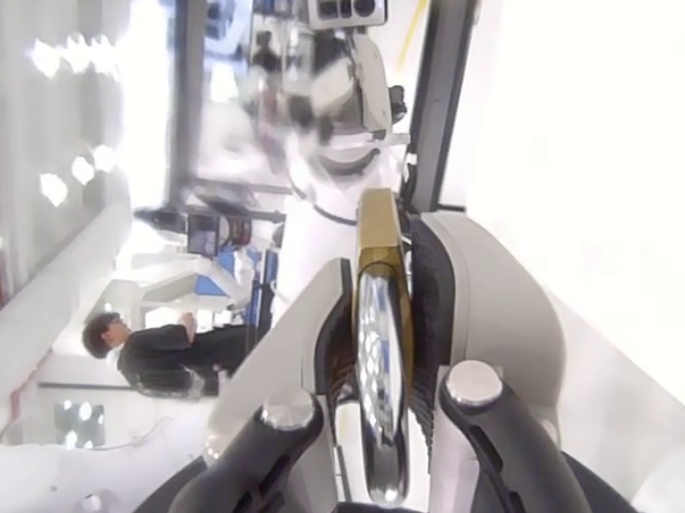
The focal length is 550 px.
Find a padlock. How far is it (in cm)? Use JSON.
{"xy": [382, 296], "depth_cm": 10.5}
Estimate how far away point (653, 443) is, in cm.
119.2
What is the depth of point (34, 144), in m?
5.055
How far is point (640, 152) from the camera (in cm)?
39.4
